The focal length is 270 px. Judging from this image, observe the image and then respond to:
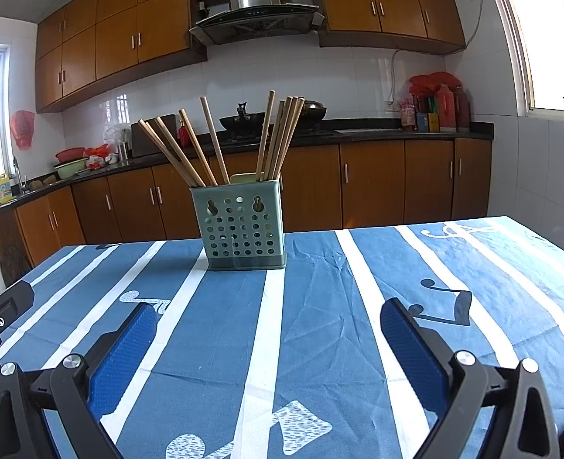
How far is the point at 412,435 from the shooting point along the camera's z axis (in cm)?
14.9

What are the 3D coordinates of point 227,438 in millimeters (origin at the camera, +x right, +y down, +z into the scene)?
(-41, 169, 167)

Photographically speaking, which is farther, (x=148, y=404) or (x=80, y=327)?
(x=80, y=327)

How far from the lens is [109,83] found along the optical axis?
1.619 m

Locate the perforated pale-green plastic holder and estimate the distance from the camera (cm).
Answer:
[241,228], 40.5 cm

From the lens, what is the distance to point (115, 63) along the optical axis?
55.63 inches

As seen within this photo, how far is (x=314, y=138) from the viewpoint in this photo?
1447mm

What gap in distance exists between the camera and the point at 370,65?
176.1 cm

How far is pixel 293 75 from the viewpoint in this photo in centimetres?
181.4

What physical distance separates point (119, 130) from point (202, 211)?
6.929 ft

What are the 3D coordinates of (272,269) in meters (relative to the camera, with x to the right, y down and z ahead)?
(-0.015, 0.064, 0.427)

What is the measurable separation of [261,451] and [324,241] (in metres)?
0.392

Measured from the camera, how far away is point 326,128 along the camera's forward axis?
6.386 ft

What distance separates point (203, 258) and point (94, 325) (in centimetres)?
23.6

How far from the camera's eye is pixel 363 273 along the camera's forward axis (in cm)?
39.0

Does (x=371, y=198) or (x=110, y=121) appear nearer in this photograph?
(x=371, y=198)

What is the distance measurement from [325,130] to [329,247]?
166.0 cm

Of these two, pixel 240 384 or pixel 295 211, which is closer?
pixel 240 384
